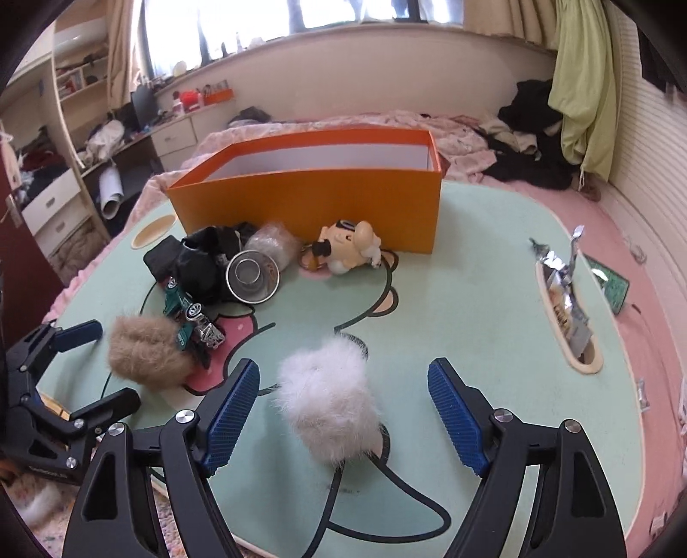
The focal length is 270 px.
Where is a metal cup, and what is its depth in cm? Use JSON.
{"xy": [253, 275], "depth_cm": 17.1}
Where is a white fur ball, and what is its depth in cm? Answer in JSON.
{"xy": [331, 404], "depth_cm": 9.2}
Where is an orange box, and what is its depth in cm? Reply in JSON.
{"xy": [309, 193], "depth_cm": 17.6}
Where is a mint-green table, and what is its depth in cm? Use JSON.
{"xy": [472, 301], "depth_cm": 15.9}
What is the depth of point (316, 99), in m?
1.165
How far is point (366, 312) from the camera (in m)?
0.162
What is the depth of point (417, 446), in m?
0.103
